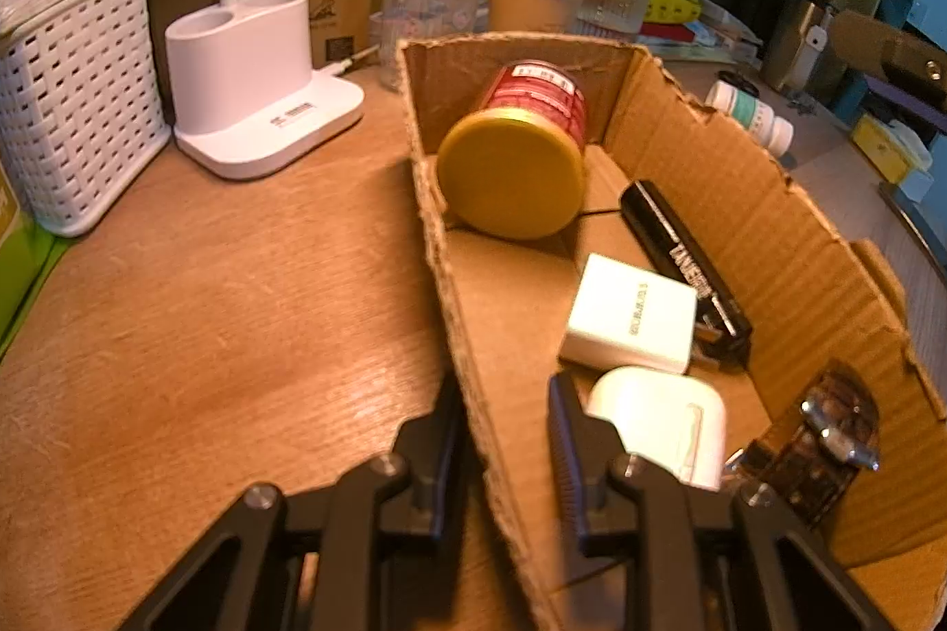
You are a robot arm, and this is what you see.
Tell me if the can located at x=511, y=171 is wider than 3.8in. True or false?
false

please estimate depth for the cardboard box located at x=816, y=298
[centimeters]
11.9cm

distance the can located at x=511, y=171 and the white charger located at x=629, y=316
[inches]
2.6in

